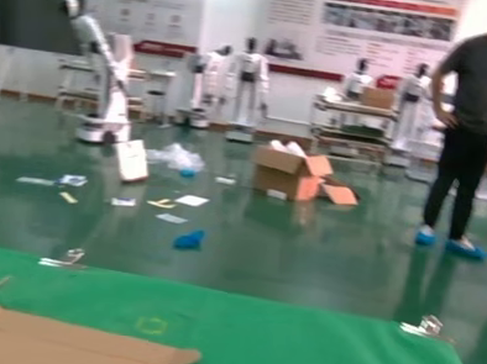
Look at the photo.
Length of the box at pixel (288, 175)? [m] Use a full sentence.
Judging from the image, the box at pixel (288, 175) is about 0.61 metres long.
What's the depth to the box at pixel (288, 175)? [m] Use a full sentence.
The z-distance from the camera to the box at pixel (288, 175) is 4.30 metres.
For the box at pixel (288, 175), is its width over 0.8 metres?
no
